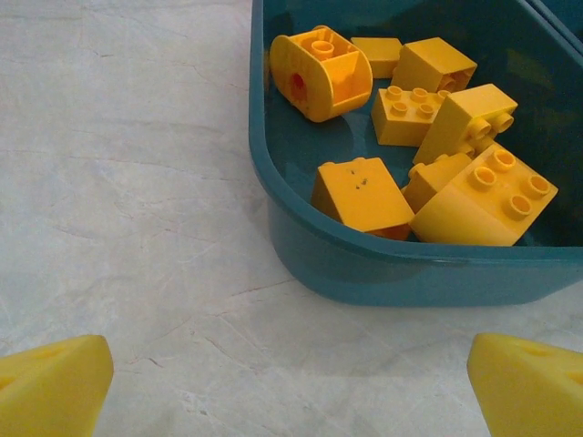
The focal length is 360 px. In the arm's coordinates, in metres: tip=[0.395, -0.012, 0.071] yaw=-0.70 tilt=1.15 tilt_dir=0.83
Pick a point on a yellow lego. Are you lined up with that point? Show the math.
Yellow lego: at (357, 193)
Where the gripper would land, going straight down: (274, 402)
Error right in the image ≈ 0.032 m
Error up in the image ≈ 0.075 m
Image right, in the arm's axes = (cos(yaw), sin(yaw)) = (cos(-0.70), sin(-0.70)) = (0.765, -0.644)
Image up, in the arm's axes = (-sin(yaw), cos(yaw)) = (0.644, 0.765)
Move = error right × image right + error up × image up = 0.032 × (0.765, -0.644) + 0.075 × (0.644, 0.765) = (0.073, 0.037) m
New position = tip + move = (0.395, -0.012) + (0.073, 0.037) = (0.468, 0.025) m
Distance to move = √(0.073² + 0.037²) = 0.082 m
Lined up (within 0.02 m)? 0.082 ≥ 0.02, so no
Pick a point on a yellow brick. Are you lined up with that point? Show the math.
Yellow brick: at (434, 66)
Where the gripper would land, going straight down: (274, 402)
Error right in the image ≈ 0.094 m
Error up in the image ≈ 0.186 m
Image right, in the arm's axes = (cos(yaw), sin(yaw)) = (cos(-0.70), sin(-0.70)) = (0.765, -0.644)
Image up, in the arm's axes = (-sin(yaw), cos(yaw)) = (0.644, 0.765)
Move = error right × image right + error up × image up = 0.094 × (0.765, -0.644) + 0.186 × (0.644, 0.765) = (0.192, 0.082) m
New position = tip + move = (0.395, -0.012) + (0.192, 0.082) = (0.587, 0.070) m
Distance to move = √(0.192² + 0.082²) = 0.209 m
Lined up (within 0.02 m)? 0.209 ≥ 0.02, so no
